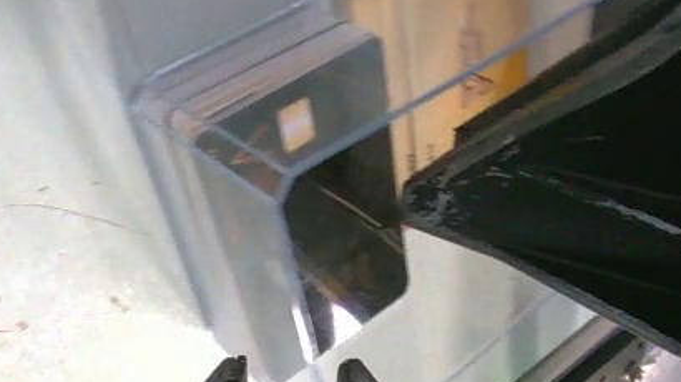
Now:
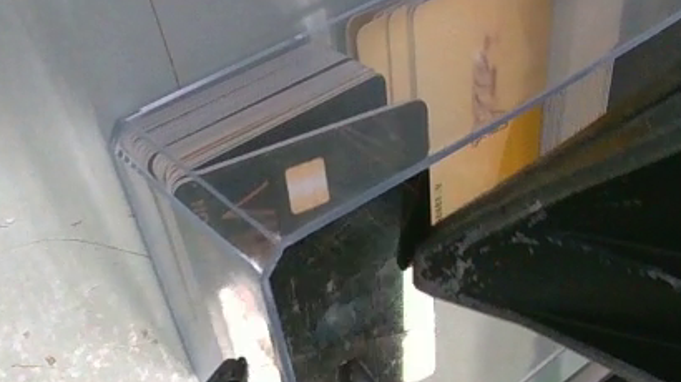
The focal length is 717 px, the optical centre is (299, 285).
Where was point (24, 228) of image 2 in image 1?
out of view
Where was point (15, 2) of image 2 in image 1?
out of view
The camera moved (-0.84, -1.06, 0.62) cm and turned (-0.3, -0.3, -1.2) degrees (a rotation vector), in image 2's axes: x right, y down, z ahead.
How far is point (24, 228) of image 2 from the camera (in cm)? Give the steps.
Same point in image 1: out of view, so can't triangulate
Depth ~ 15.3 cm
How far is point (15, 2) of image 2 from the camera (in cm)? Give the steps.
Same point in image 1: out of view, so can't triangulate
Depth ~ 13.0 cm
